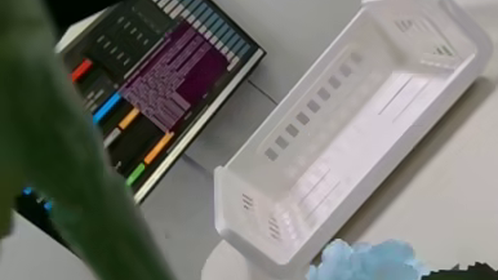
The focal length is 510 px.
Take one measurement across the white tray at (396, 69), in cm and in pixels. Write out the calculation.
Real size ≈ 36.3 cm
Edge pixels: (235, 246), (453, 1)
Apparent size = √((453 − 235)² + (246 − 1)²) = 328 px
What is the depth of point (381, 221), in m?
0.553
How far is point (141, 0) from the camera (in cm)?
199.1
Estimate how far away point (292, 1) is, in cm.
226.8
